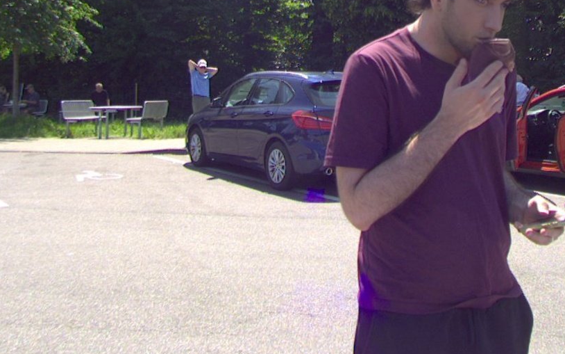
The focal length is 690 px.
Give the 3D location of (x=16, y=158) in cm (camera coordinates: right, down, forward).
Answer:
(-479, -37, 1270)

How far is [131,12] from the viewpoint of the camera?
2957 centimetres

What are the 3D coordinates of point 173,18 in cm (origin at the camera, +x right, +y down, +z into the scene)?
(-431, -604, 2681)

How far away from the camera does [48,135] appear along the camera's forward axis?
1684 cm

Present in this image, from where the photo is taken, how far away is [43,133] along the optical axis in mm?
16811

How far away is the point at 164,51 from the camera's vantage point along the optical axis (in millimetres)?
26565

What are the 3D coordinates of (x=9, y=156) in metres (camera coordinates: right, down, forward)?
(-5.02, -0.41, 12.98)

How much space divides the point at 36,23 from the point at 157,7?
1271 centimetres

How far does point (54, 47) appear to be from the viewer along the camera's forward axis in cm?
1848

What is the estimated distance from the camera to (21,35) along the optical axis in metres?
17.9

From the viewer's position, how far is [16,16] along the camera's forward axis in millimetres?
17956

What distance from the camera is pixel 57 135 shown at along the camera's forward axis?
1720 cm

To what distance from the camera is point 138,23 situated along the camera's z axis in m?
26.3
